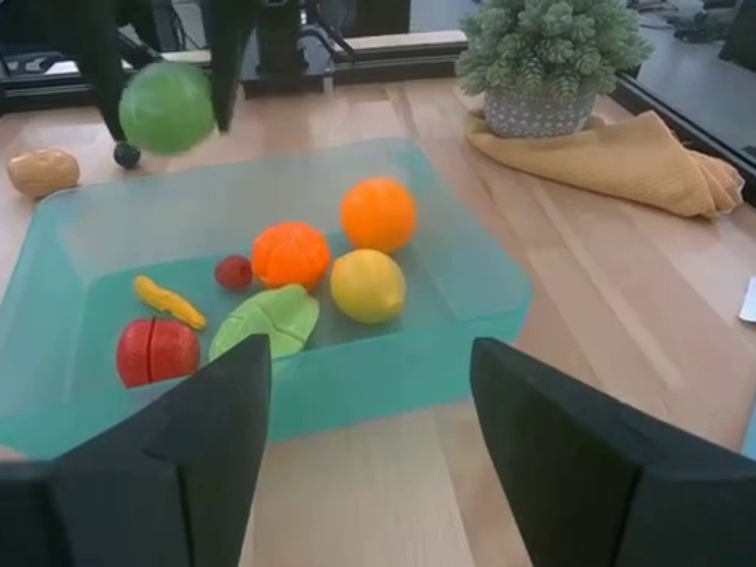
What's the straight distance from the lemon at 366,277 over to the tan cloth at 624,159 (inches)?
10.4 in
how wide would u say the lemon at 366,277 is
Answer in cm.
4.4 cm
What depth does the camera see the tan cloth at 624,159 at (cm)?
40.9 cm
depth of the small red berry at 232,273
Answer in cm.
34.0 cm
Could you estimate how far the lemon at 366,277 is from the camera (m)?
0.295 m
